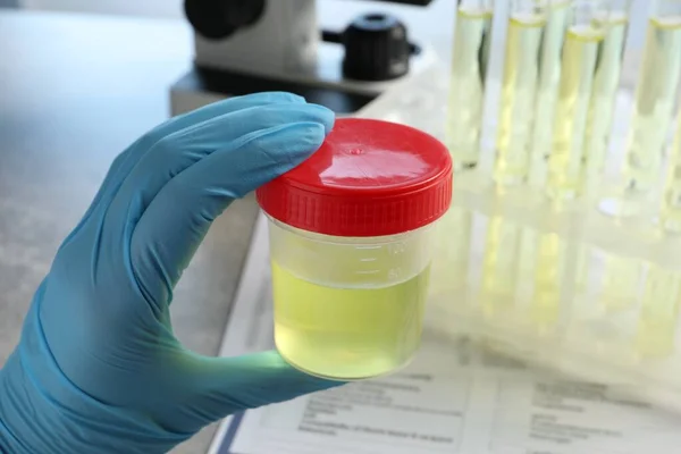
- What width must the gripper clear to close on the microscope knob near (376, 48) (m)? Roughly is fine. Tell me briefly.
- Close to 0.04 m.
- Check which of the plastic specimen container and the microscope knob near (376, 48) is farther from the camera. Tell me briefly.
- The microscope knob, it's more distant.
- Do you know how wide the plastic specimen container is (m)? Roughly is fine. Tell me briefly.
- I'd say 0.06 m.
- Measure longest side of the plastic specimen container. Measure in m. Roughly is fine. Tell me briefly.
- About 0.09 m, I think.
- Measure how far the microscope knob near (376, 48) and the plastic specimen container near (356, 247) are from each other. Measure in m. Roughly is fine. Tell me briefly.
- That's roughly 0.27 m.
